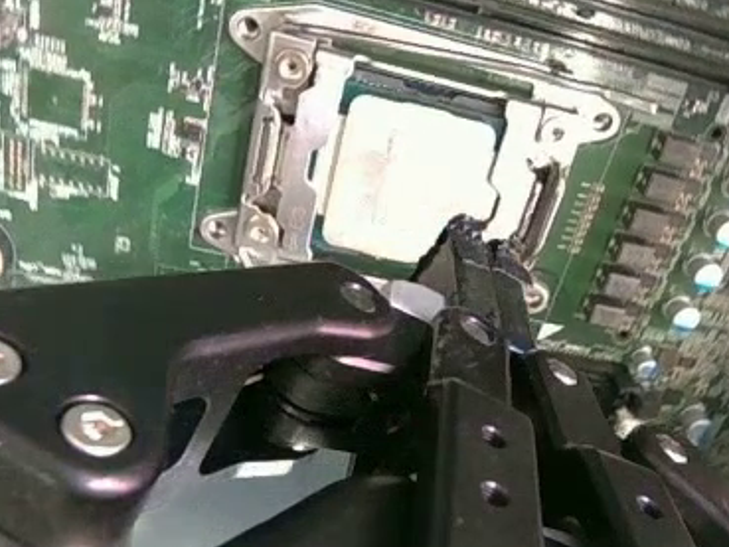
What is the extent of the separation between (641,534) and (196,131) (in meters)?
0.162

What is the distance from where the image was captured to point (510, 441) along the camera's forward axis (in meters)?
0.091

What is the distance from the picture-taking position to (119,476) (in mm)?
66

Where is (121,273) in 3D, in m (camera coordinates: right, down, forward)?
(-0.070, 0.000, 0.232)

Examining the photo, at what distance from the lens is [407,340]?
117 millimetres

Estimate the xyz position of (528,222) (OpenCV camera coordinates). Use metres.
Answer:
(0.046, -0.014, 0.217)

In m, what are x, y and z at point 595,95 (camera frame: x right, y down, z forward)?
(0.060, -0.046, 0.203)

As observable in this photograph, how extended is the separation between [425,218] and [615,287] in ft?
0.195

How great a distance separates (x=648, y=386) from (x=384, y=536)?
0.186 m

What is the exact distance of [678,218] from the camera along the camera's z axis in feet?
0.716

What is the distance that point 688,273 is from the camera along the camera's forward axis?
0.222m

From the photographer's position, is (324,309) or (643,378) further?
(643,378)

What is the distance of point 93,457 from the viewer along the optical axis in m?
0.067

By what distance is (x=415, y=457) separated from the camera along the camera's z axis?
9.0 centimetres

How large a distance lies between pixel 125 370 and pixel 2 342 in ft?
0.037

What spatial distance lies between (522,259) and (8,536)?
174mm

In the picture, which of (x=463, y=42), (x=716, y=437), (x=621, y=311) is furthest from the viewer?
(x=716, y=437)

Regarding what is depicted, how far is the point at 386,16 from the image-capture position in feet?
0.640

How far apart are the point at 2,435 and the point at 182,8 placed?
154mm

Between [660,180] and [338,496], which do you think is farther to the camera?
[660,180]

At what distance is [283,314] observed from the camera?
0.099 m

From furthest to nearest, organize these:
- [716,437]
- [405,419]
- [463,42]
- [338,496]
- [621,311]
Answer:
[716,437] > [621,311] > [463,42] > [405,419] > [338,496]
